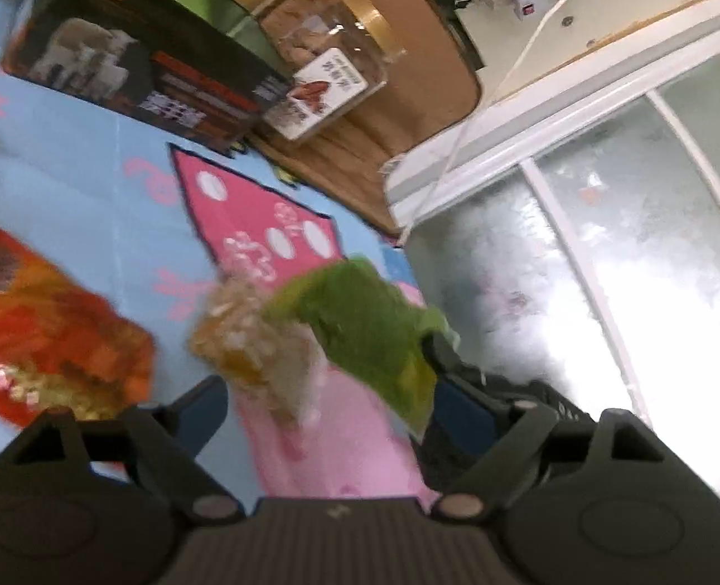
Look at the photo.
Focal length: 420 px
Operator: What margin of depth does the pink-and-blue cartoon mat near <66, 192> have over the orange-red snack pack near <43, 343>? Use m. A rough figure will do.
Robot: around 0.04 meters
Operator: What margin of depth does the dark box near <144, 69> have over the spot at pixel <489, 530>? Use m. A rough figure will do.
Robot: around 0.14 meters
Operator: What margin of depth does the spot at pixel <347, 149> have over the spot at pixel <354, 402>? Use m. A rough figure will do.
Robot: around 0.28 meters
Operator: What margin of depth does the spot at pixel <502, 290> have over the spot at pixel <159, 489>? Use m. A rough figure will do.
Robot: around 0.56 meters
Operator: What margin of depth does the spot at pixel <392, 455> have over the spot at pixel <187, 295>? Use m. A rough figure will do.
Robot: around 0.11 meters
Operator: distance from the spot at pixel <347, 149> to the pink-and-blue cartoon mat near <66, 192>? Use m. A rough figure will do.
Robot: around 0.47 meters
